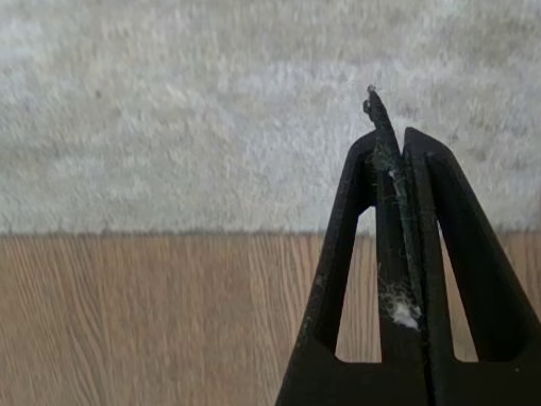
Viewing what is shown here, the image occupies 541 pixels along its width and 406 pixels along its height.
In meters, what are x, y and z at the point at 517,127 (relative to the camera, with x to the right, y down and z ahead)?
(0.182, -0.056, 0.494)

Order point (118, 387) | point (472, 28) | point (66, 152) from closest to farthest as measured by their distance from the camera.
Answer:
point (472, 28), point (66, 152), point (118, 387)

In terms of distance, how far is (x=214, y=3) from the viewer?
19.70 inches

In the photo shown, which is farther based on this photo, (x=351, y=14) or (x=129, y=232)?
(x=129, y=232)

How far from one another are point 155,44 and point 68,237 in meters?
0.17

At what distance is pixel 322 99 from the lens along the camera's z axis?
0.51 m

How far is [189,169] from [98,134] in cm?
7.4

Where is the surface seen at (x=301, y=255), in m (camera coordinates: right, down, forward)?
(0.026, 0.042, 0.558)

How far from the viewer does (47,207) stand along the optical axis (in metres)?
0.56

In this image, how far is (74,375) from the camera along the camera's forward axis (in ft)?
2.03

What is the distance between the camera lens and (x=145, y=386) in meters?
0.61

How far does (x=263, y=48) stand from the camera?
1.656ft

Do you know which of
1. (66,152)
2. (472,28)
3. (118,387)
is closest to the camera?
(472,28)

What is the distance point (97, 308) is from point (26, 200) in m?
0.11

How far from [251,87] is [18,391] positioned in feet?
1.12

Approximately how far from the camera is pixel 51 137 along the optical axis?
54.7 centimetres

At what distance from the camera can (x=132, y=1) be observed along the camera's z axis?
0.51m

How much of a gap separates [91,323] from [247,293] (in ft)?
0.44

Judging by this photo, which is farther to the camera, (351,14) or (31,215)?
(31,215)

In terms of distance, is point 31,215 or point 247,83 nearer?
point 247,83

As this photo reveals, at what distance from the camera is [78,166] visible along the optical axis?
0.55 m

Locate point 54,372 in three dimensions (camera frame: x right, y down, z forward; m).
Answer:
(-0.184, 0.146, 0.619)

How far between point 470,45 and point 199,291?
0.29m
